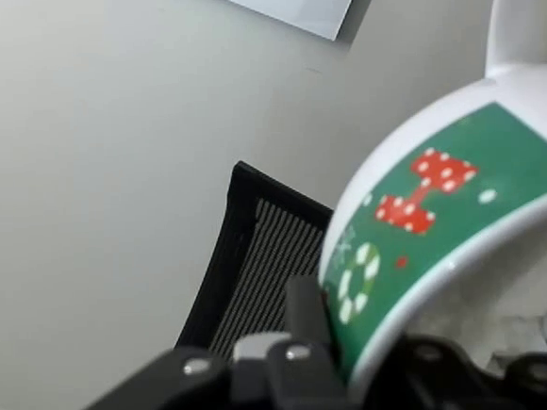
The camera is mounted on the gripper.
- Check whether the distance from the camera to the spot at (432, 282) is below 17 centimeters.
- Yep.
